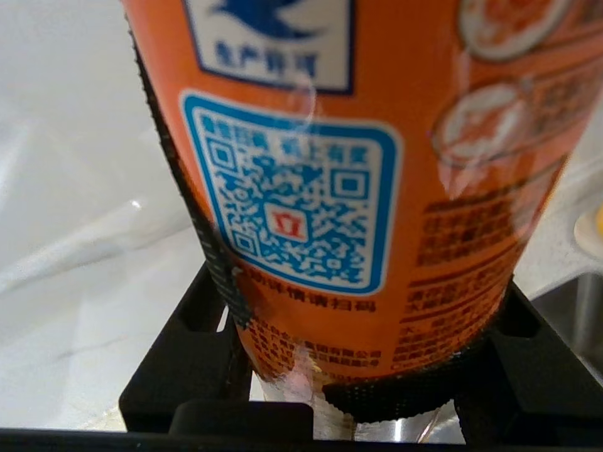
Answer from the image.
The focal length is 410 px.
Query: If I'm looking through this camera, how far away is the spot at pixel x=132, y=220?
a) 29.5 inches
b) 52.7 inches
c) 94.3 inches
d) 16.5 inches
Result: d
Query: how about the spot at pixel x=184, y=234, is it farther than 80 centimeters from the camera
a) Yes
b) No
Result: b
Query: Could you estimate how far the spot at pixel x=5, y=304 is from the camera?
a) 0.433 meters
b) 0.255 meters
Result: a
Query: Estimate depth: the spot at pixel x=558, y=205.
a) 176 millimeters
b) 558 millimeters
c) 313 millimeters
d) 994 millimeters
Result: b
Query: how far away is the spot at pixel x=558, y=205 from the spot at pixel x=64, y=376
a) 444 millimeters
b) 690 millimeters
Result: b
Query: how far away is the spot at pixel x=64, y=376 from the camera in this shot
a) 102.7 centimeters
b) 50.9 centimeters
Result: b
